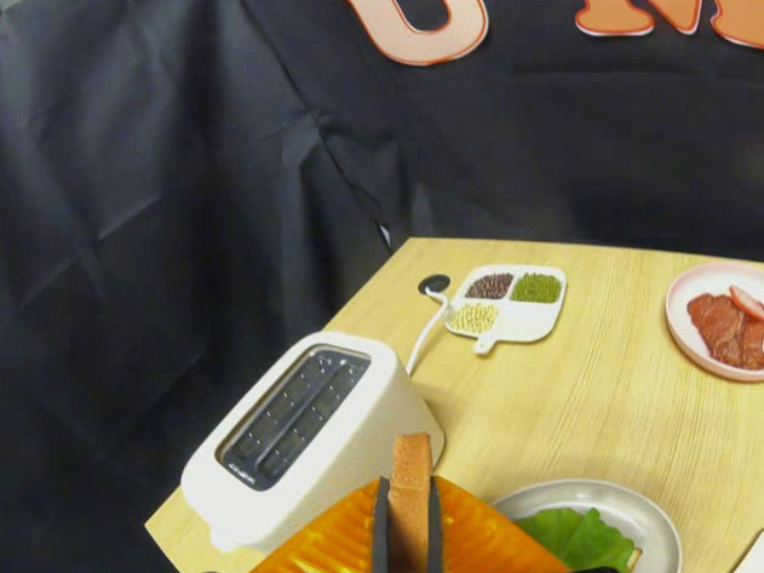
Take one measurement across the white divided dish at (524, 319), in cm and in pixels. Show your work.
True size: about 15.6 cm
Edges: (448, 309), (561, 309)
Apparent size = 561 - 448 = 113 px
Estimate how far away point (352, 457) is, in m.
0.26
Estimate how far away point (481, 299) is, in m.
0.55
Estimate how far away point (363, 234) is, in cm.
104.8
